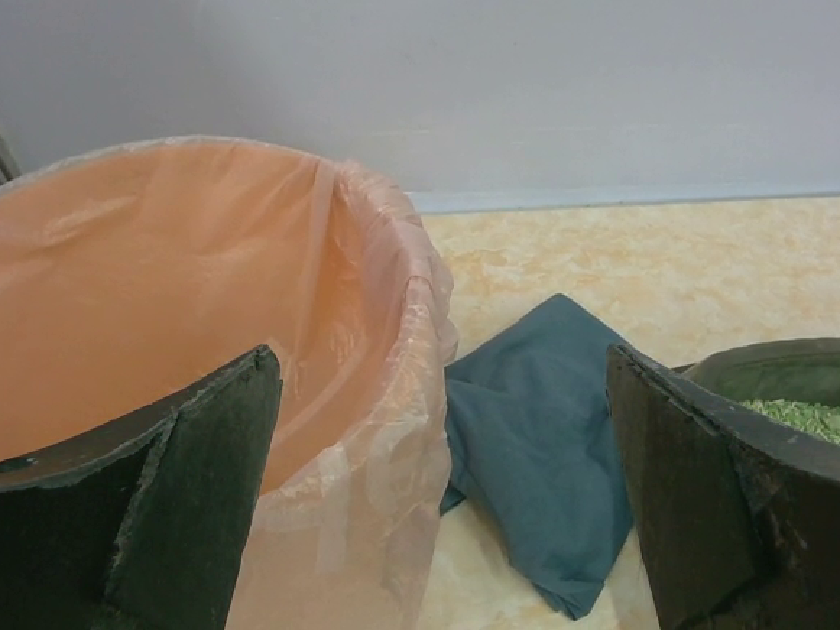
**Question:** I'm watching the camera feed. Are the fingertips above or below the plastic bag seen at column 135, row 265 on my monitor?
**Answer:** below

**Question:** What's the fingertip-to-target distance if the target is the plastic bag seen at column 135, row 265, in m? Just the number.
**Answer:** 0.266

